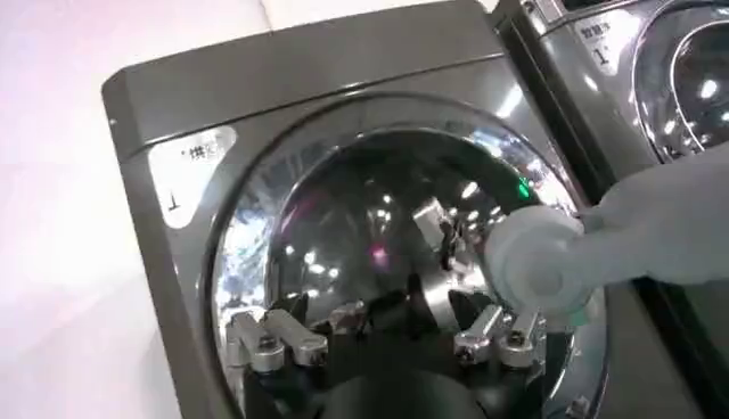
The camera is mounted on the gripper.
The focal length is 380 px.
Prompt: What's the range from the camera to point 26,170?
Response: Approx. 124.1 cm.

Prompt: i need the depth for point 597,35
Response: Approx. 79.8 cm.

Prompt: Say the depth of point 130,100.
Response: Approx. 52.2 cm.

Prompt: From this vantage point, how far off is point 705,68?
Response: Approx. 86.5 cm.

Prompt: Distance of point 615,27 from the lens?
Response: Approx. 80.9 cm.

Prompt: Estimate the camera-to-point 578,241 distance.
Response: Approx. 29.4 cm.

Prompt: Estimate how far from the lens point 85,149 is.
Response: Approx. 129.3 cm.

